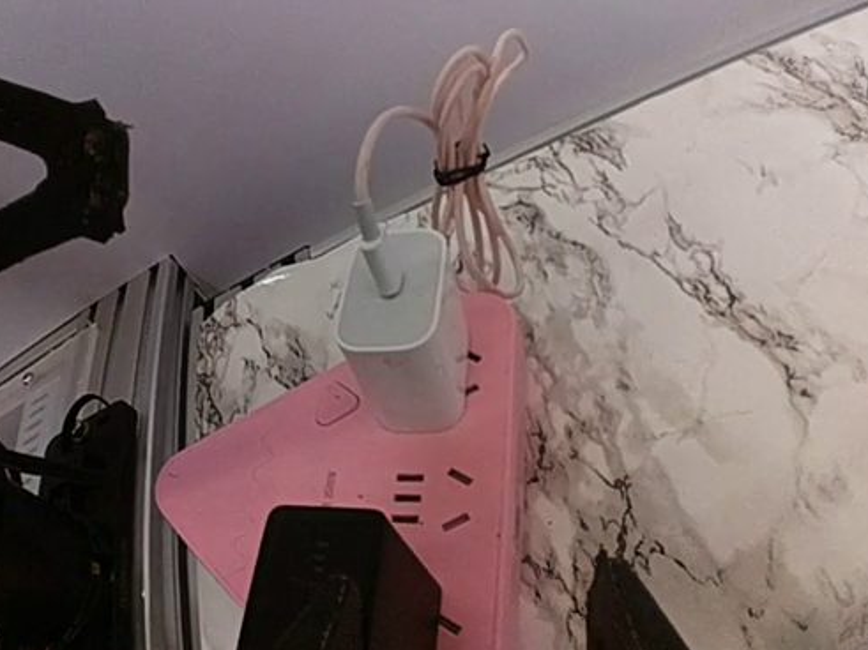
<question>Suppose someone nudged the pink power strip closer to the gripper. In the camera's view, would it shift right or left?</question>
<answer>right</answer>
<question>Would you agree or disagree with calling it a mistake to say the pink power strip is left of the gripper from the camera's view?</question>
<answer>disagree</answer>
